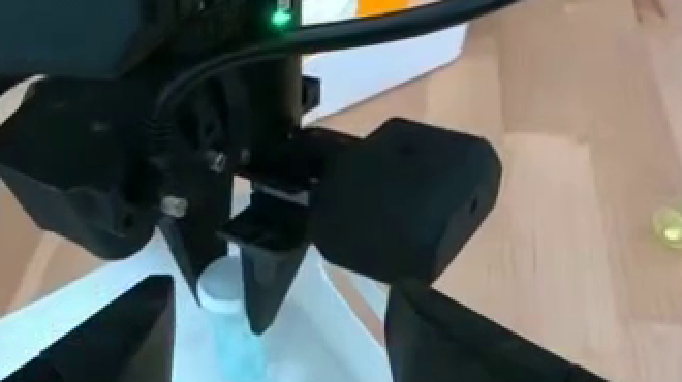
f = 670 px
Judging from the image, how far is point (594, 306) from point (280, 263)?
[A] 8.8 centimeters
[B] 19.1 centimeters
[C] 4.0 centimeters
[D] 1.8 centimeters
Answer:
B
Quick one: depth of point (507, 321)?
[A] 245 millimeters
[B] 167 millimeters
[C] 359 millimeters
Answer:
C
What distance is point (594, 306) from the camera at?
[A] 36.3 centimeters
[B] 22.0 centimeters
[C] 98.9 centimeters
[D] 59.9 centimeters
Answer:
A
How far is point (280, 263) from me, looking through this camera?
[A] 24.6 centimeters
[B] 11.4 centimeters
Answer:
A
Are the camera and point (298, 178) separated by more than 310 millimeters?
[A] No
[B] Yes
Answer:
A
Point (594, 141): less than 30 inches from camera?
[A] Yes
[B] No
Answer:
A
